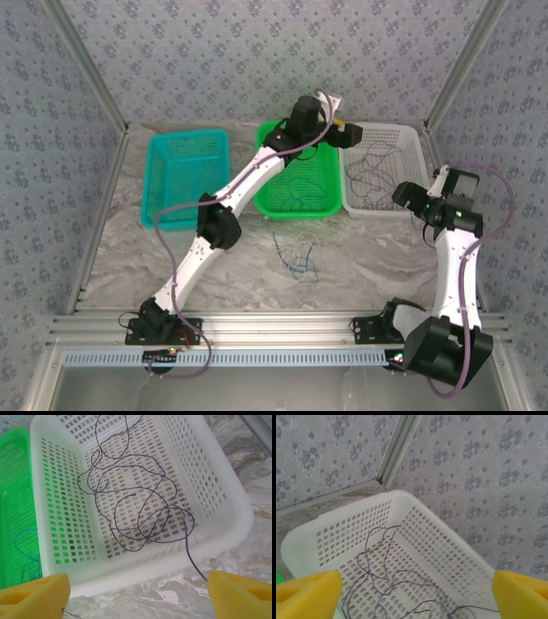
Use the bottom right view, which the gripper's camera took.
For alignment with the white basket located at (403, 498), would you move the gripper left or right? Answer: left
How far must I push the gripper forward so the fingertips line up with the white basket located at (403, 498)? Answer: 28.5 centimetres
